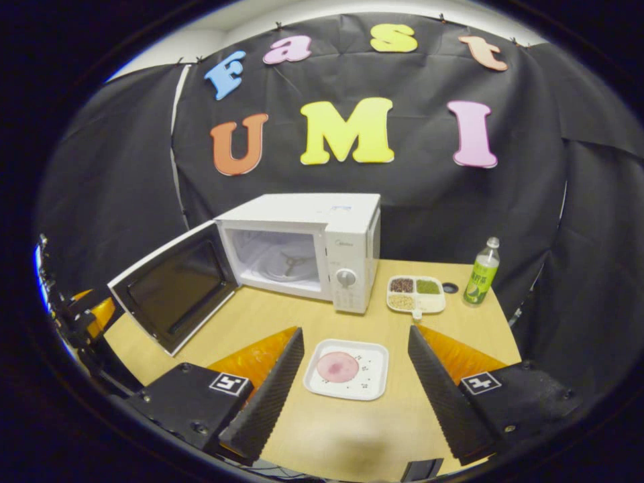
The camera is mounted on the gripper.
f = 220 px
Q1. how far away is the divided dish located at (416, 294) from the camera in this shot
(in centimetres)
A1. 52.7

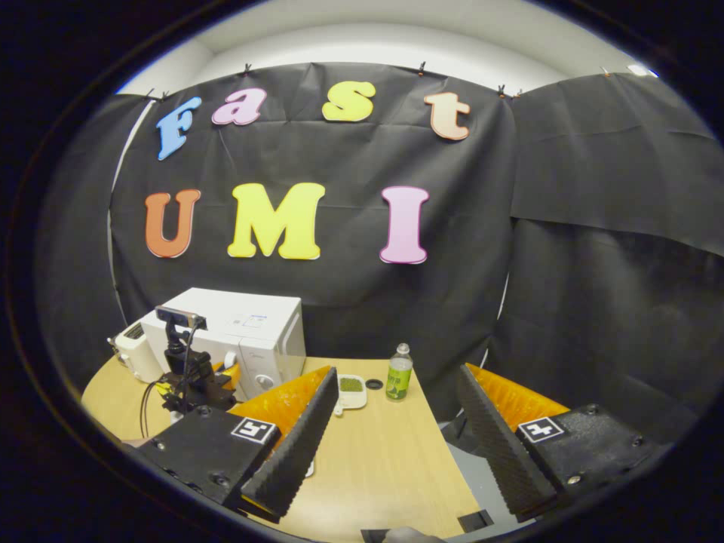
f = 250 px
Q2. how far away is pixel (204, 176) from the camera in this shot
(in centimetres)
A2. 76.2

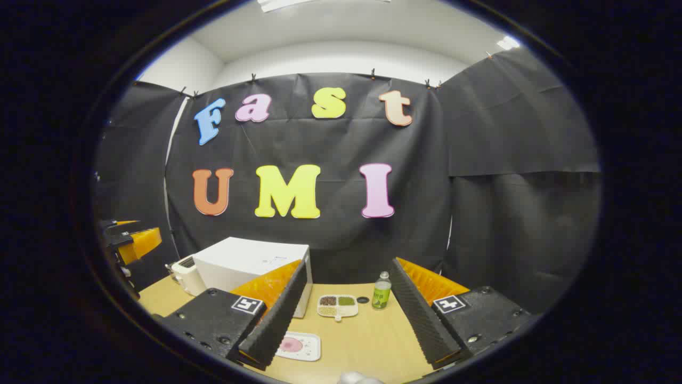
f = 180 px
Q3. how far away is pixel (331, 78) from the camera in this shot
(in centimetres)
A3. 89.3

